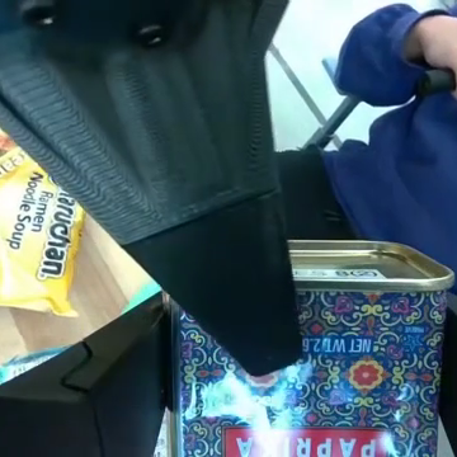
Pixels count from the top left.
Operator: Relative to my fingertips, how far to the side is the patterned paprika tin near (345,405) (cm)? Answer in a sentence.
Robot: Measured sideways from the fingers, the position of the patterned paprika tin is 0.9 cm right.
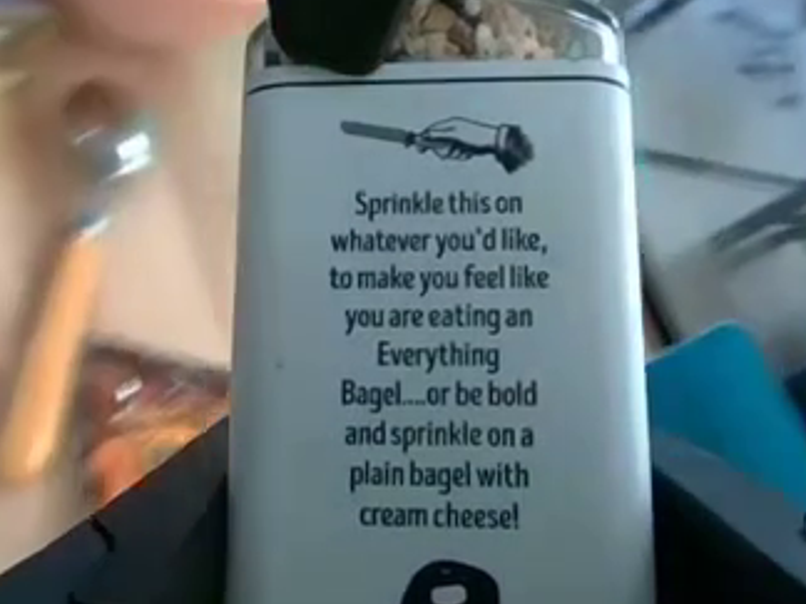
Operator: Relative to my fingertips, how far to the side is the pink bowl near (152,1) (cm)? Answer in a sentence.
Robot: Measured sideways from the fingers, the position of the pink bowl is 9.7 cm left.
